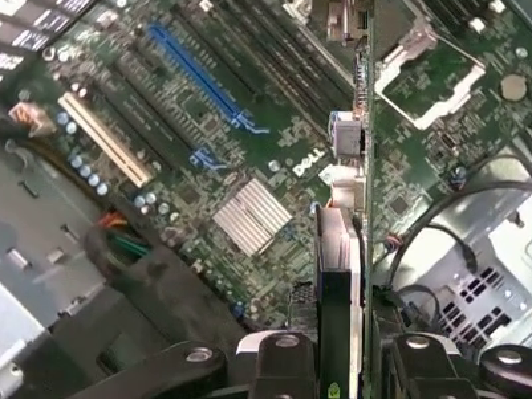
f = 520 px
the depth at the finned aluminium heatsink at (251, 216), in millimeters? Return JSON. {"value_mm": 383}
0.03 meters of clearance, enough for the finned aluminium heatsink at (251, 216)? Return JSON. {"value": false}
